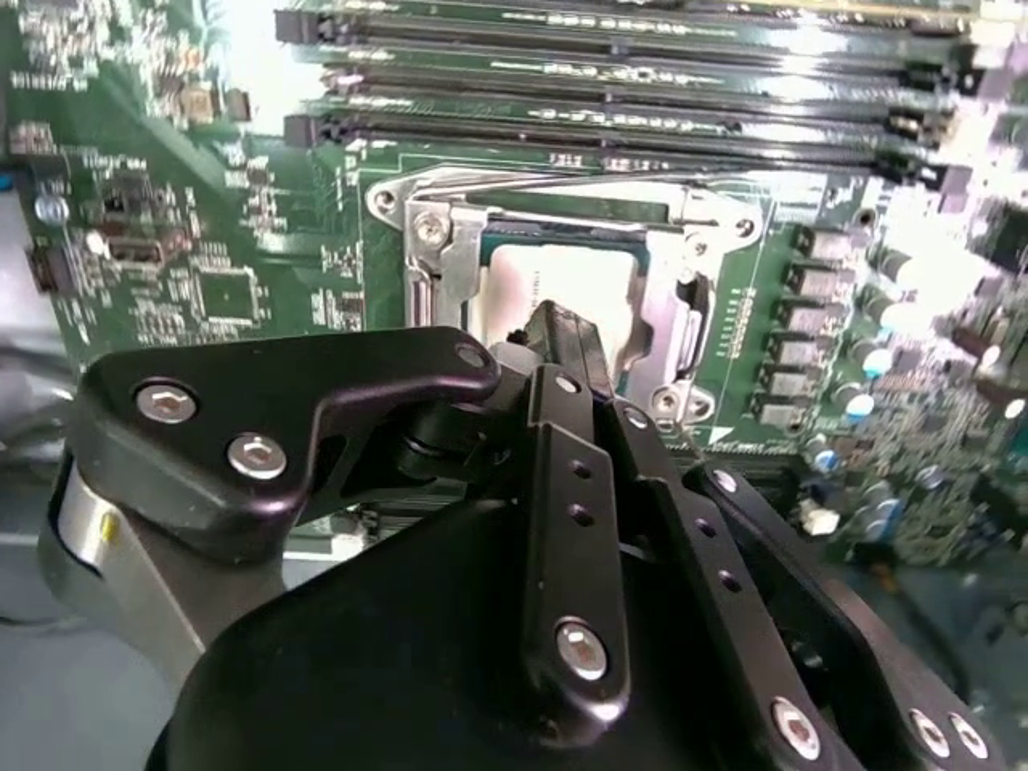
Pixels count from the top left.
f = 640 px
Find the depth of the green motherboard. approximately 6.7 inches
